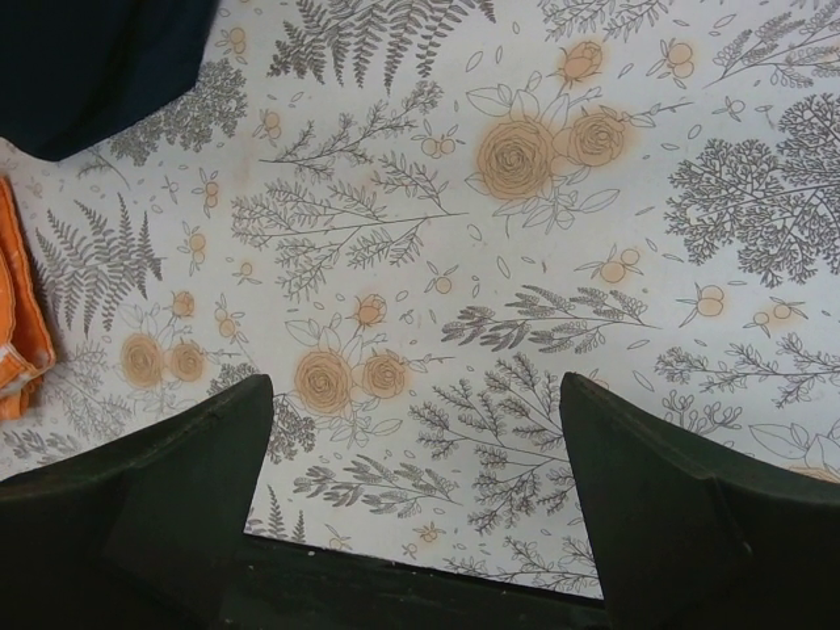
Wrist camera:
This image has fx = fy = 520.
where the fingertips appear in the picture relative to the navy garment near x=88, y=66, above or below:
below
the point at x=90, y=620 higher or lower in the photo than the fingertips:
lower
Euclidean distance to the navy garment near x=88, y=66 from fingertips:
13 in
